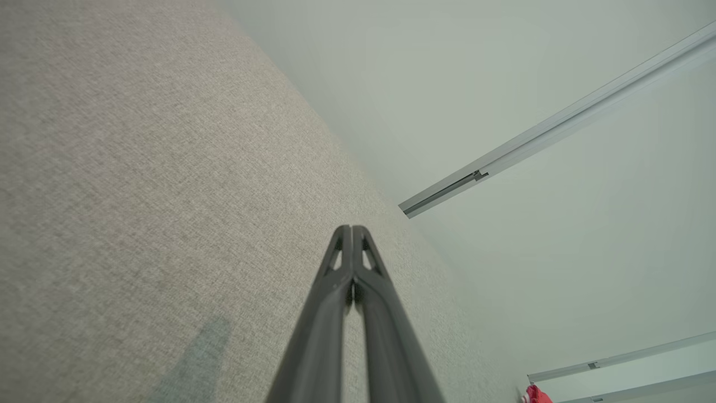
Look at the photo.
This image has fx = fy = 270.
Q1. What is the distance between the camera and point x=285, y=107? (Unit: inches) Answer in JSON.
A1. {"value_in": 12.7}

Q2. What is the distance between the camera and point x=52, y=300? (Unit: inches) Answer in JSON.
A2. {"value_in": 4.0}

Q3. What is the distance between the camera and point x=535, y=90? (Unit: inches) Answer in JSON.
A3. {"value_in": 23.3}

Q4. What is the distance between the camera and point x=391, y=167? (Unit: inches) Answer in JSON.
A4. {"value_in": 28.9}

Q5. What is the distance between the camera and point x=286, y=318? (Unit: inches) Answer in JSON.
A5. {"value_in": 7.0}

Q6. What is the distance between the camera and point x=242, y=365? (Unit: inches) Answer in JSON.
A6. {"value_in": 5.7}

